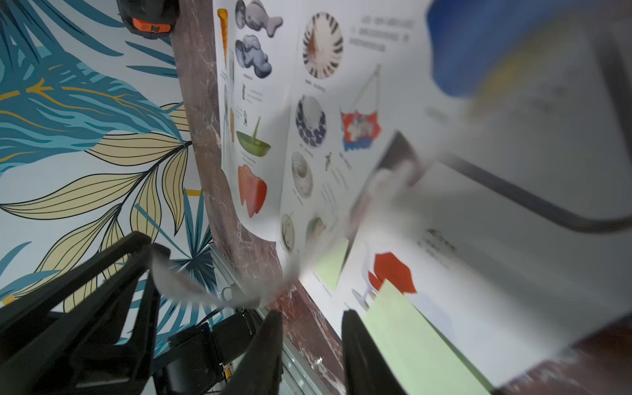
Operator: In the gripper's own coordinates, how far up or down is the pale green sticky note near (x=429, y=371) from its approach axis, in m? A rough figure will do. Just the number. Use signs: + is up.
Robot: -0.05
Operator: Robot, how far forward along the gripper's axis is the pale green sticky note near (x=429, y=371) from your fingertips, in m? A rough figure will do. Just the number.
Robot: 0.01
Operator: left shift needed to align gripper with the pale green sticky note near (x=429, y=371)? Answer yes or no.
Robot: No.
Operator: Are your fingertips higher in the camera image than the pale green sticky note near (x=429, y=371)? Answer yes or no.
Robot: Yes.
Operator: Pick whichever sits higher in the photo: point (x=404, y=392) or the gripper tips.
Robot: The gripper tips.
